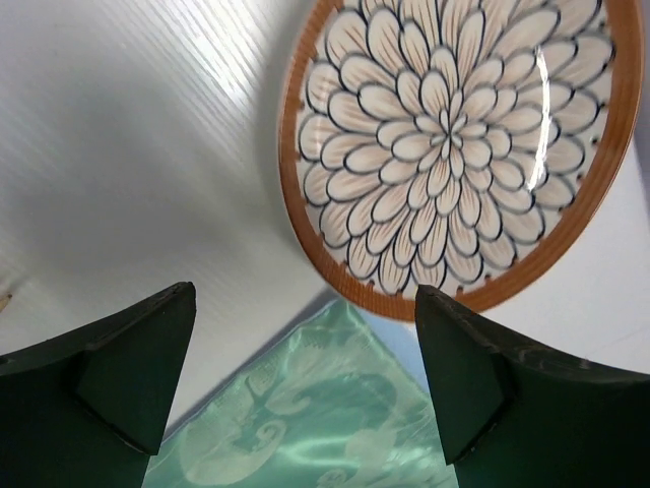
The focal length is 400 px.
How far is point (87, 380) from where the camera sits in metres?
0.08

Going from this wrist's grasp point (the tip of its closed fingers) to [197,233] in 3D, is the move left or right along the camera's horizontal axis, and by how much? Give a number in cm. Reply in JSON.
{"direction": "left", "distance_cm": 5.6}

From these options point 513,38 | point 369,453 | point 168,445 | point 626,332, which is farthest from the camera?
point 626,332

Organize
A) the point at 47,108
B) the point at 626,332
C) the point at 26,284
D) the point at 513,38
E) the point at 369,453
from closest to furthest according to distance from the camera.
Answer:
the point at 47,108
the point at 26,284
the point at 513,38
the point at 369,453
the point at 626,332

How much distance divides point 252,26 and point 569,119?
0.611 ft

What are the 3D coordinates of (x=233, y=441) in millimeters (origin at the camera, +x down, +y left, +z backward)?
(127, 55, -260)

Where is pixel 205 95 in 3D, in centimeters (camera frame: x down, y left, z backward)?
(-6.9, 5.1, -18.0)

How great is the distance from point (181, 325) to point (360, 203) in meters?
0.12

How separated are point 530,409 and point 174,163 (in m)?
0.17

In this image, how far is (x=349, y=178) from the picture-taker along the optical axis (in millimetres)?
209

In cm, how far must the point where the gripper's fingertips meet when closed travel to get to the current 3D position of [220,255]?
7.8

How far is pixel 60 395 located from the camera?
0.241 ft

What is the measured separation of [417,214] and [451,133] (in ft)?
0.16

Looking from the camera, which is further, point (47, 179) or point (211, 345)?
point (211, 345)

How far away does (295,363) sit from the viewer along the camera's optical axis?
253mm

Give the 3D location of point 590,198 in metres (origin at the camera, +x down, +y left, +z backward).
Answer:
(-0.029, -0.164, -0.237)

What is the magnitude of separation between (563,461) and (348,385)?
221 millimetres

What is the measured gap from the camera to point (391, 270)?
0.746ft

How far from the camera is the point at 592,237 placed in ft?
0.99

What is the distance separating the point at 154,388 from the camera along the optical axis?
114 millimetres

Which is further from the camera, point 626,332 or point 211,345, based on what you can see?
point 626,332

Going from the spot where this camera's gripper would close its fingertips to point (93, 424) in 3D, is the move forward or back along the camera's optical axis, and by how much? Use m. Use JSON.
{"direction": "back", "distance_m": 0.065}

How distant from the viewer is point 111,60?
164mm

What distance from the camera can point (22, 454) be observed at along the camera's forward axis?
0.07m

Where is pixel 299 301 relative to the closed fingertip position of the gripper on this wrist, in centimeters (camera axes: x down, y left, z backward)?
(1.5, 0.5, -8.8)

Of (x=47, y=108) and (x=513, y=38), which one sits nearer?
(x=47, y=108)

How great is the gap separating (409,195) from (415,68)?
0.217 feet
